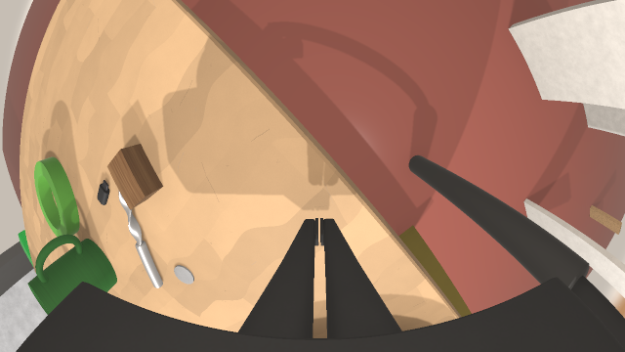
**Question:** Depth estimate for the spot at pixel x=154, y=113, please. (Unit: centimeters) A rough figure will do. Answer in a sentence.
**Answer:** In camera coordinates, the spot at pixel x=154, y=113 has a depth of 13 centimetres.

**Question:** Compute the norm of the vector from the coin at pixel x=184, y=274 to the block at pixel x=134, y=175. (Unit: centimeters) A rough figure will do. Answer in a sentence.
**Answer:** The Euclidean distance from the coin at pixel x=184, y=274 to the block at pixel x=134, y=175 measures 10 centimetres.

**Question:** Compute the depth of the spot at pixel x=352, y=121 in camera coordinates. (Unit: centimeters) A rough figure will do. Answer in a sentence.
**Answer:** The spot at pixel x=352, y=121 is at a depth of 95 centimetres.

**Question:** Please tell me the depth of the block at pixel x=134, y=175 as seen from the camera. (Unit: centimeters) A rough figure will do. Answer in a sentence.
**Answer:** The image puts the block at pixel x=134, y=175 at a depth of 12 centimetres.

